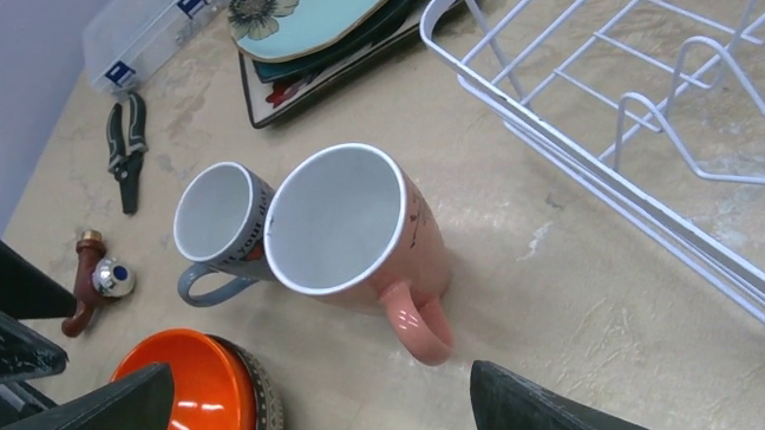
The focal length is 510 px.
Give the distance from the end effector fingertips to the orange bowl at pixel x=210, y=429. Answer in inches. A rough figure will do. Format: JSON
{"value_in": 8}
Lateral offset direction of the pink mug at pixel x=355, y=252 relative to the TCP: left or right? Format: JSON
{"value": "right"}
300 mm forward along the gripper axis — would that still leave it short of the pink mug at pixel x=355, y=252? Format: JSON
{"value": false}
